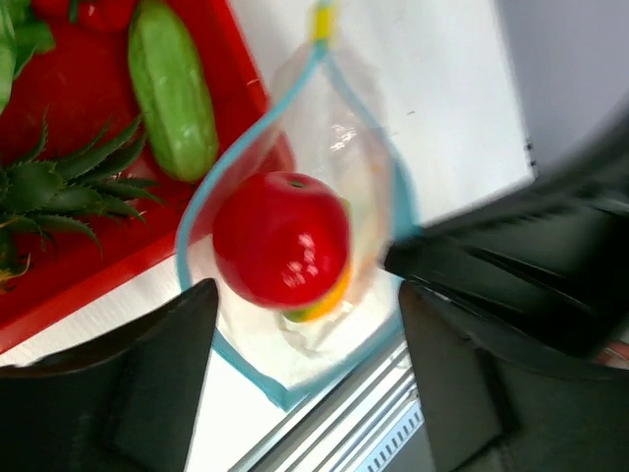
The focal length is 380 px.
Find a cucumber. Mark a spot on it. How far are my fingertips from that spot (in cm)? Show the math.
Where the fingertips would meet: pixel (311, 289), depth ≈ 14.9 cm
Cucumber: pixel (172, 88), depth ≈ 25.3 cm
Forward = object depth - fingertip depth = 25.3 - 14.9 = 10.4 cm
Right of the fingertips ≈ -9.4 cm
Down from the fingertips ≈ -12.0 cm
Distance = √(forward² + right² + down²) = √(10.4² + (-9.4)² + (-12.0)²) = 18.5 cm
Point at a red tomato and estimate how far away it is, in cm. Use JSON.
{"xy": [281, 240], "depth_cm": 15.3}
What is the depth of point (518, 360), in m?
0.07
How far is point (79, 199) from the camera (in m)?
0.21
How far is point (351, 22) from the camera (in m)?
0.38
